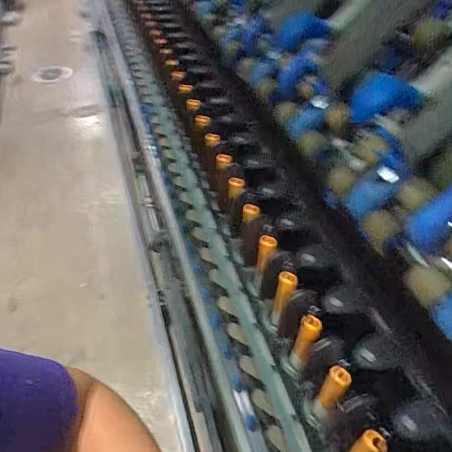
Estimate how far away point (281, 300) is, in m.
0.55
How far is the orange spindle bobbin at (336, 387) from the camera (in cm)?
46.3
